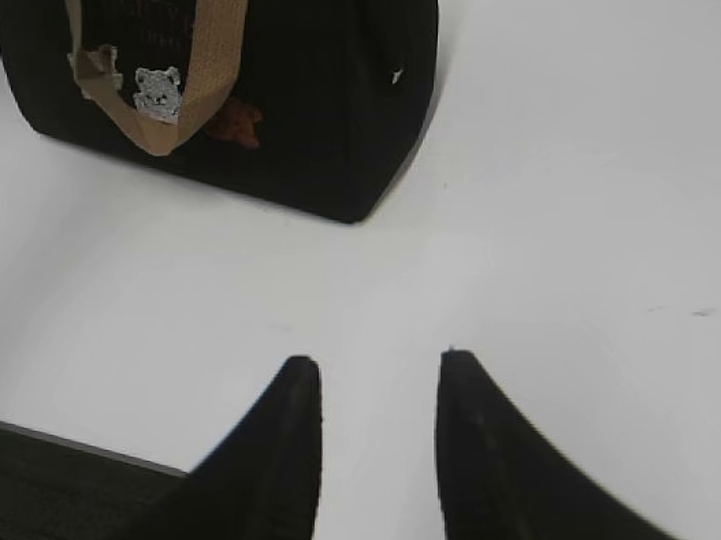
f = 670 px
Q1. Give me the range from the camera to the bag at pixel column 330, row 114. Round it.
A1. 37 centimetres.

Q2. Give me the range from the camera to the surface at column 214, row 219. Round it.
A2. 43 centimetres.

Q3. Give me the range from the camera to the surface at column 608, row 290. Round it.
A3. 39 centimetres.

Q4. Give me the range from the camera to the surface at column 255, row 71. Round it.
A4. 37 centimetres.

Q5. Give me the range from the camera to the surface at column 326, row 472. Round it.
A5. 34 centimetres.

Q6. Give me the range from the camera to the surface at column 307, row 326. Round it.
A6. 39 centimetres.

